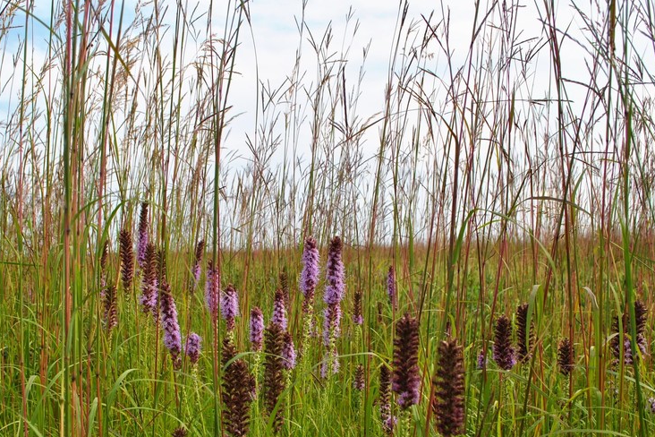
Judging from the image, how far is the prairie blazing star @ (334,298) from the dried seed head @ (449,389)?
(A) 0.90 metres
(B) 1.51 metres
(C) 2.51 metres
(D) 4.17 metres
(A) 0.90 metres

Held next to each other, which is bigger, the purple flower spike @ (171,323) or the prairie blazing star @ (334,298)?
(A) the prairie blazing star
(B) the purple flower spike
(A) the prairie blazing star

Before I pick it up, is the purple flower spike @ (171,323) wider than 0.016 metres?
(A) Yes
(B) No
(A) Yes

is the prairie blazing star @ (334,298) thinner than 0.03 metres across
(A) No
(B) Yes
(A) No

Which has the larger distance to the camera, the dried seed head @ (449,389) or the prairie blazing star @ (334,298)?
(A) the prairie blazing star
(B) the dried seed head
(A) the prairie blazing star

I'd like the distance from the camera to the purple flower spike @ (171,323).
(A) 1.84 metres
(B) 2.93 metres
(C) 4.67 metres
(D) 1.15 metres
(A) 1.84 metres

